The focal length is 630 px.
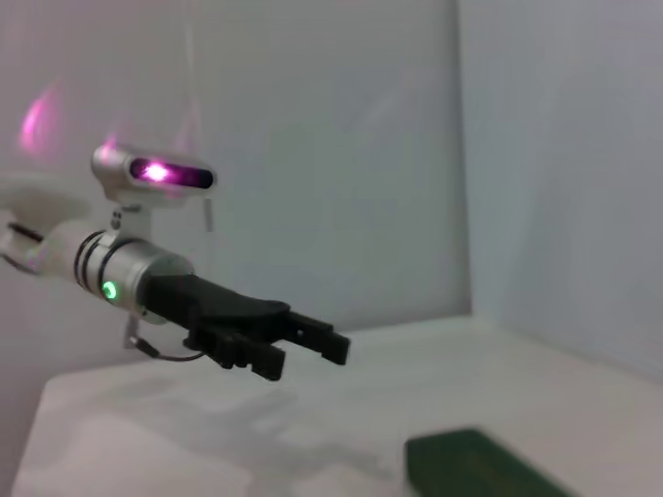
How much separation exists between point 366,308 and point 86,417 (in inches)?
17.10

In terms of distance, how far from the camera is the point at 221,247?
0.844 meters

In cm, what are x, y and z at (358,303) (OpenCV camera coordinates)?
(3.0, 8.0, 92.6)

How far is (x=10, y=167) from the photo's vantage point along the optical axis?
74.5 cm

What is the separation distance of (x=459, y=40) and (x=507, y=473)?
25.02 inches

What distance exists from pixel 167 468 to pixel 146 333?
357mm

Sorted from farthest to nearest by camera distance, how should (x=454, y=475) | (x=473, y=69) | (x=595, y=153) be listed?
(x=473, y=69), (x=595, y=153), (x=454, y=475)

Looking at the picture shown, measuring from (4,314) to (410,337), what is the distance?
1.666ft

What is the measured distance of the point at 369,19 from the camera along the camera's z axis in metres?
0.843

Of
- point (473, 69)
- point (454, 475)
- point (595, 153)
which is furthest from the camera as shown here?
point (473, 69)

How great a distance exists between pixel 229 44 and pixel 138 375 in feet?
1.365

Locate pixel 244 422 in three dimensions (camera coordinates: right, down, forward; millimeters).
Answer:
(-87, 161, 586)

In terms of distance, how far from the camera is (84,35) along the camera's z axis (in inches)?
28.64

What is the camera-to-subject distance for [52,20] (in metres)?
0.709

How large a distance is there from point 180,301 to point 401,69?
1.847 feet

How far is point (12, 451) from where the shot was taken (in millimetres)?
796

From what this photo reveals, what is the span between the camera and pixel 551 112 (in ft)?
2.421

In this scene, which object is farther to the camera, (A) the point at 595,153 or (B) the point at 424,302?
(B) the point at 424,302

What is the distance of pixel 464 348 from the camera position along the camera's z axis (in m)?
0.778

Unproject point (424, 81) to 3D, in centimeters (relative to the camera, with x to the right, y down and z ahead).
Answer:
(12.1, -24.0, 89.3)

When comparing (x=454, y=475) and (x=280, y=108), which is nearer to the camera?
(x=454, y=475)

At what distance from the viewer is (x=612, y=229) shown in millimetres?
672

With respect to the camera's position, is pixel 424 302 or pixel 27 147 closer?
pixel 27 147
